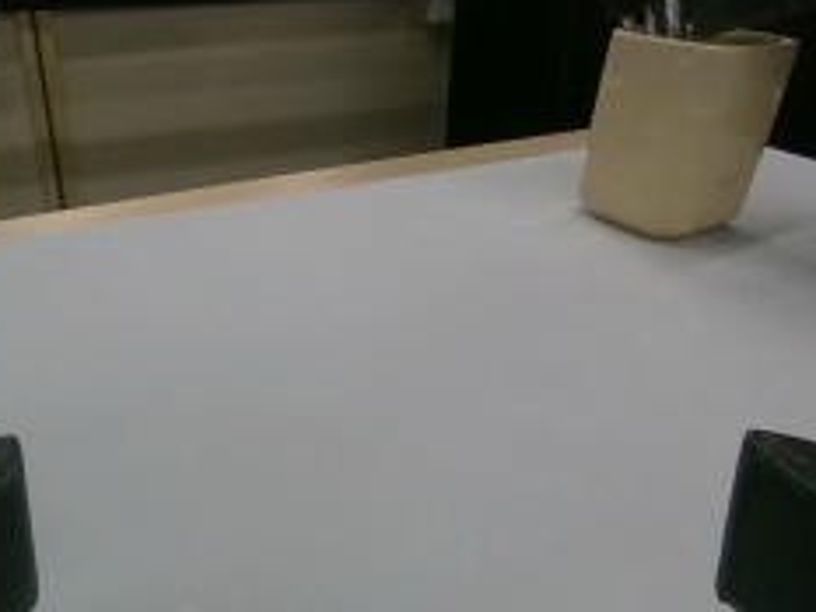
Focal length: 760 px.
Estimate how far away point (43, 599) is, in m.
0.224
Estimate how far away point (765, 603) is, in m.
0.086
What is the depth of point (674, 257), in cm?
44.1
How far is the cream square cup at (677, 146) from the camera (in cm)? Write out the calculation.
Physical size ≈ 10.5 cm
Opposite edges: (656, 235), (704, 41)
Size in pixels = √((704 − 656)² + (235 − 41)²) = 200 px
Distance from the camera = focal length × physical size / size in pixels = 760 × 10.5 / 200 = 39.9 cm
